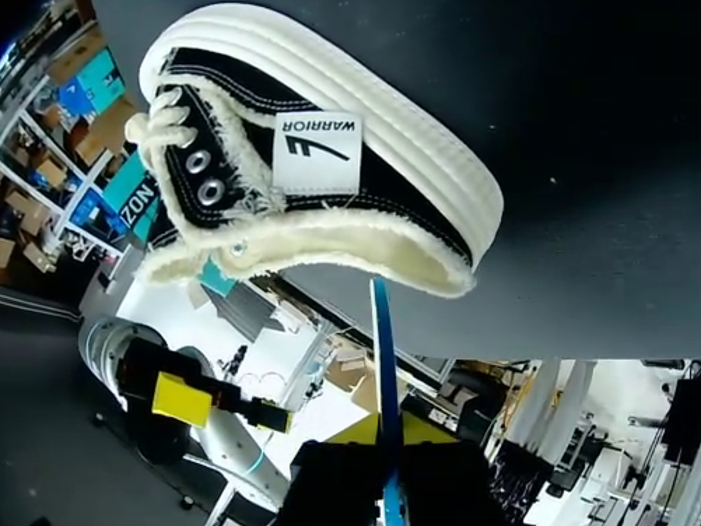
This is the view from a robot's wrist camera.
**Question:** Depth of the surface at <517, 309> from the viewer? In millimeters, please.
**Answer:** 210 mm

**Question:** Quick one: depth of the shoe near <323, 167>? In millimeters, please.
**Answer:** 108 mm

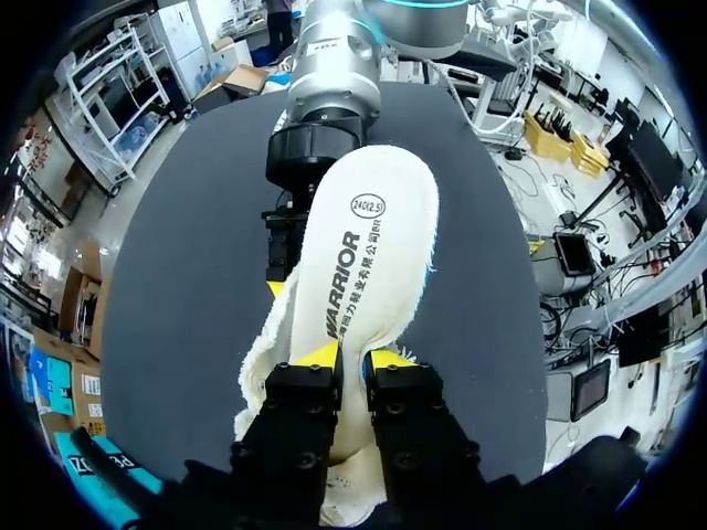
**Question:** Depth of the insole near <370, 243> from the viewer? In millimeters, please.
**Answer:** 91 mm

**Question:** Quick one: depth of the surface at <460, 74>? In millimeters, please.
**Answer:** 1401 mm

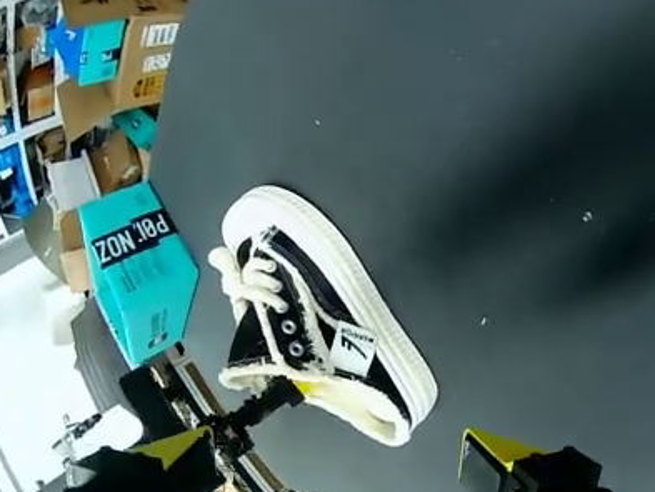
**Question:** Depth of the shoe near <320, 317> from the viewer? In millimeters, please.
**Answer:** 266 mm

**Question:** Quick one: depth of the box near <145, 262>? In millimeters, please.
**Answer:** 508 mm

